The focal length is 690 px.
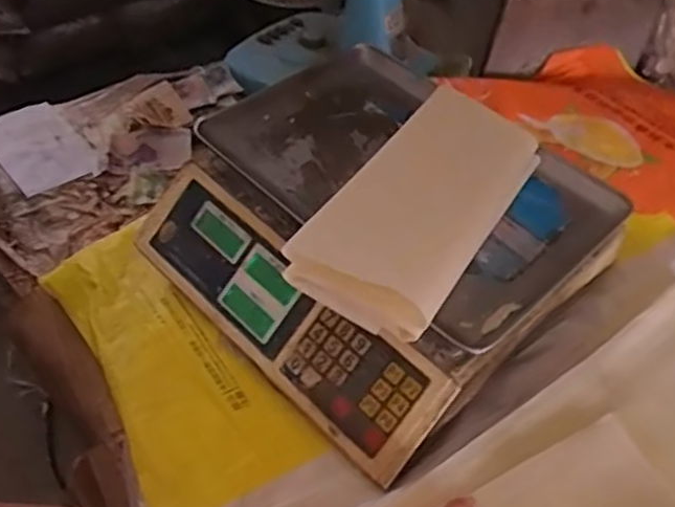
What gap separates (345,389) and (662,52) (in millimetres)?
730

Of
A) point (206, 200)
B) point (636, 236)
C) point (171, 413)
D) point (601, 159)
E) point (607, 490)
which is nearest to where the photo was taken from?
point (607, 490)

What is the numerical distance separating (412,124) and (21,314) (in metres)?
0.451

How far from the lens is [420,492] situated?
0.490 metres

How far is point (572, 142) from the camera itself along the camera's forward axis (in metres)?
0.803

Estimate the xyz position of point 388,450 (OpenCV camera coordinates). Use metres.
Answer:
(0.038, 0.147, 0.516)

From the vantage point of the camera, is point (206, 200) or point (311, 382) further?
point (206, 200)

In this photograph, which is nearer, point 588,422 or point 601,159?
point 588,422

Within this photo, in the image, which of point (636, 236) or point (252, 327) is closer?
point (252, 327)

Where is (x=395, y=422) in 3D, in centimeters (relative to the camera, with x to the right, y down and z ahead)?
(4.3, 12.7, 52.0)

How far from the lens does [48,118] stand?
2.994 ft

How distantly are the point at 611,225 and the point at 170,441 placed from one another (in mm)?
398

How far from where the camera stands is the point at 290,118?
0.658 meters

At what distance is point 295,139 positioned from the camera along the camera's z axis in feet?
2.103

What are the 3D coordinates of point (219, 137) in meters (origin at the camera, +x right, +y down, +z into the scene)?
(-0.107, -0.105, 0.627)

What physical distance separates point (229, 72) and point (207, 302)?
0.452m

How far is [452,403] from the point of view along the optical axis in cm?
51.9

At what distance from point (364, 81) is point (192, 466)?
15.91 inches

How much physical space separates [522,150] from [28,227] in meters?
0.554

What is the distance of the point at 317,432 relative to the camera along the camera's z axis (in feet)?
1.789

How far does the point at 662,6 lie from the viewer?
3.075 ft

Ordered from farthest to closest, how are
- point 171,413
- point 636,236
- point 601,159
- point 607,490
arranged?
point 601,159
point 636,236
point 171,413
point 607,490

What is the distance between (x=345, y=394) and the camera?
540 millimetres
